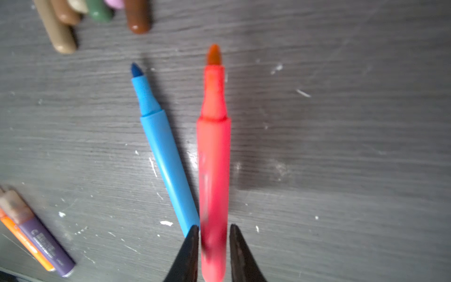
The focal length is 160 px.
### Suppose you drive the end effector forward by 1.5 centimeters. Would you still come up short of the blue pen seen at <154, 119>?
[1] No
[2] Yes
2

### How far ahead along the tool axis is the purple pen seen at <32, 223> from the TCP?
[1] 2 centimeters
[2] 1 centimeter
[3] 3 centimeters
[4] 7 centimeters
4

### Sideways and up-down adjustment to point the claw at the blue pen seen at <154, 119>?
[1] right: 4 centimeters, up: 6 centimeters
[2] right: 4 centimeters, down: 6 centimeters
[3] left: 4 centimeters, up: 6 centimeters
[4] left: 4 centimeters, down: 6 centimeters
3

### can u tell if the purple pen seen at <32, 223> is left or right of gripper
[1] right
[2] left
2

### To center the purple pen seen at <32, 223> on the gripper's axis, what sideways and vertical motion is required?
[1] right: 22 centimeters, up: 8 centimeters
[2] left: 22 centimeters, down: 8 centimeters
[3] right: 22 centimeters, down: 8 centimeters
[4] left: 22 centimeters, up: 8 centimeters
2

